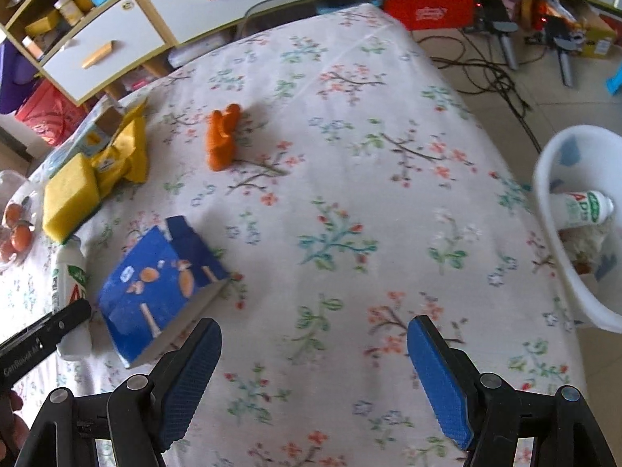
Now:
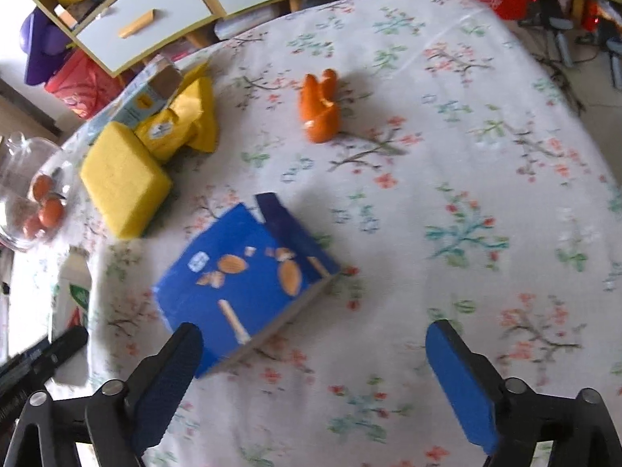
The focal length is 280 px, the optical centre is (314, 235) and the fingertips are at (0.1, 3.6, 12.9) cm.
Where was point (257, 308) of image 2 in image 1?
[165, 309]
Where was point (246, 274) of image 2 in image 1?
[158, 282]
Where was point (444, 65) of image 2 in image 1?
[335, 87]
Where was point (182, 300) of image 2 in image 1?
[116, 306]
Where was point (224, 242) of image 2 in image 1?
[144, 257]
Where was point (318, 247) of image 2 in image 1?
[214, 258]
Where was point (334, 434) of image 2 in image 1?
[232, 415]
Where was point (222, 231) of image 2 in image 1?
[144, 249]
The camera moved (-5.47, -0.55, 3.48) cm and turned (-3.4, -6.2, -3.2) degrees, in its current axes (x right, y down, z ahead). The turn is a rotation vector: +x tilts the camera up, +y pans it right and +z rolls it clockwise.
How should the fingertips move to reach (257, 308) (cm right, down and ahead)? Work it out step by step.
Same point in image 1: (165, 309)
Lens distortion: too large to triangulate
Estimated depth ≈ 13.8 cm
Right of the camera = (x − centre x) × depth / focal length = (257 − 314) × 13.8 / 280 = -2.8 cm
Down from the camera = (y − centre y) × depth / focal length = (308 − 235) × 13.8 / 280 = 3.6 cm
From the fingertips = (right, down, depth) − fingertips = (-2.8, 3.6, 13.8) − (0.1, 3.6, 12.9) = (-2.9, 0.0, 0.9) cm
Is that point where the fingertips would close? maybe
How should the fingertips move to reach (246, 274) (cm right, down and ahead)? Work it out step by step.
Same point in image 1: (158, 282)
Lens distortion: too large to triangulate
Estimated depth ≈ 14.5 cm
Right of the camera = (x − centre x) × depth / focal length = (246 − 314) × 14.5 / 280 = -3.5 cm
Down from the camera = (y − centre y) × depth / focal length = (274 − 235) × 14.5 / 280 = 2.0 cm
From the fingertips = (right, down, depth) − fingertips = (-3.5, 2.0, 14.5) − (0.1, 3.6, 12.9) = (-3.6, -1.6, 1.6) cm
Is that point where the fingertips would close? no
